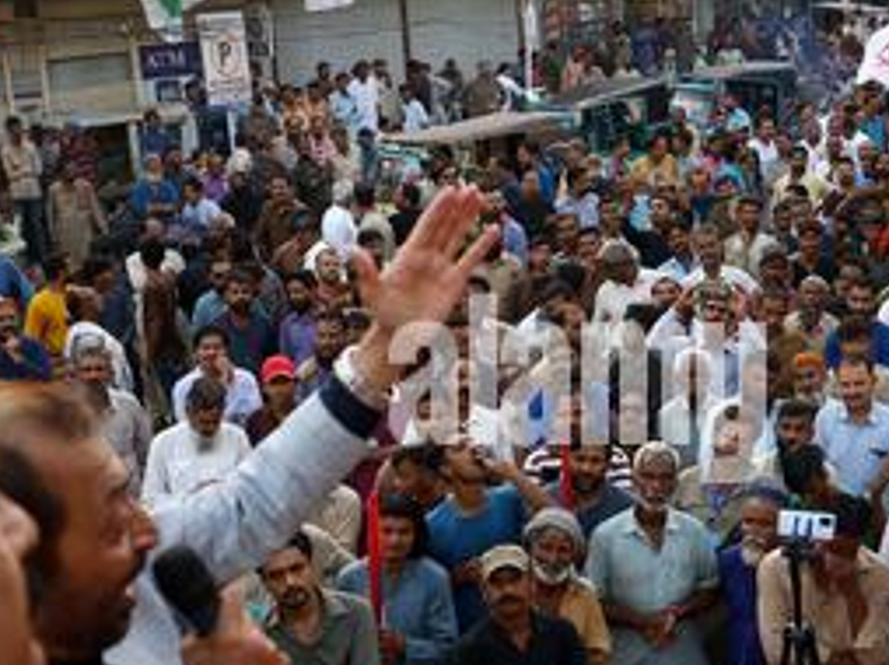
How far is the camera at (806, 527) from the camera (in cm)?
400.8
